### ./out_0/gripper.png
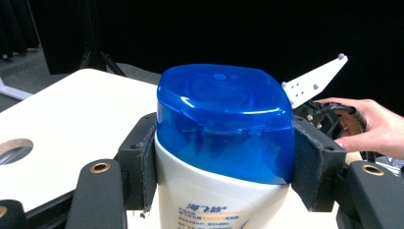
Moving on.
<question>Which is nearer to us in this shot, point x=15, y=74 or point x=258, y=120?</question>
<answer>Point x=258, y=120</answer>
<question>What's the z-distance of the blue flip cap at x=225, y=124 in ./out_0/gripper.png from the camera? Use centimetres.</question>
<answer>Roughly 6.7 cm</answer>
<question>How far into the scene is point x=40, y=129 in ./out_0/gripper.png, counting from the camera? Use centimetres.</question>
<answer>Roughly 32.5 cm</answer>
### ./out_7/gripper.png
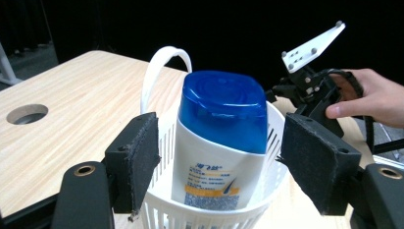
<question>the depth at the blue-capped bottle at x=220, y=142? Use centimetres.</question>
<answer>Roughly 10.8 cm</answer>
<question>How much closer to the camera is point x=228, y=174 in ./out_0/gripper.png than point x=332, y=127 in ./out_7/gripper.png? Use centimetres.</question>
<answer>23.9 cm</answer>
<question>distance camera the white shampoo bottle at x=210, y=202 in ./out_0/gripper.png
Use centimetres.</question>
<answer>Roughly 7.6 cm</answer>
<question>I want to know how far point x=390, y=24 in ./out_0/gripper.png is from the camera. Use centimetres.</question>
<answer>Roughly 73.7 cm</answer>
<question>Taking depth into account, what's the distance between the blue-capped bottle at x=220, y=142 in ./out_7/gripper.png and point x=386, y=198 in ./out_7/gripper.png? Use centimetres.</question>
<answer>Roughly 6.6 cm</answer>
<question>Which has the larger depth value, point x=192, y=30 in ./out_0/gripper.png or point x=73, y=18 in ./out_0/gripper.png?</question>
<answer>Point x=73, y=18 in ./out_0/gripper.png</answer>
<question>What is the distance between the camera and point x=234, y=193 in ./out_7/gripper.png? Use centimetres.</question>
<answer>Roughly 13.8 cm</answer>
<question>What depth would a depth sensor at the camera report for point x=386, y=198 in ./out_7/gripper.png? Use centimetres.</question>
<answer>Roughly 5.4 cm</answer>
